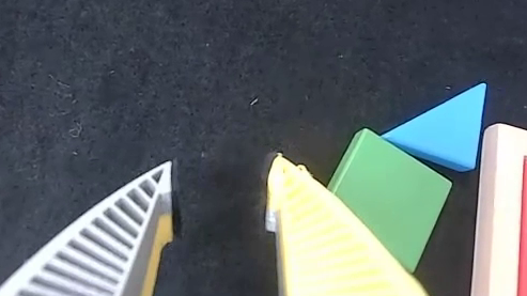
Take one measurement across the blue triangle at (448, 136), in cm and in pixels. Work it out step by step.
True span ≈ 2.4 cm
Endpoints: (433, 108), (466, 171)
Span in the image = sqrt((466 - 433)^2 + (171 - 108)^2) = 71 px
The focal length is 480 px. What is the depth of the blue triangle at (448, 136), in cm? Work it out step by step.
Depth = focal length * true span / span in the image = 480 * 2.4 / 71 = 16.2 cm
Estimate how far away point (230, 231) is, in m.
0.160
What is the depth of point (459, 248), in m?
0.167
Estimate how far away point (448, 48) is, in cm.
19.0
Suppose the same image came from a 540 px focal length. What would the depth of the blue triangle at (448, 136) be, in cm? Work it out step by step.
Depth = focal length * true span / span in the image = 540 * 2.4 / 71 = 18.3 cm
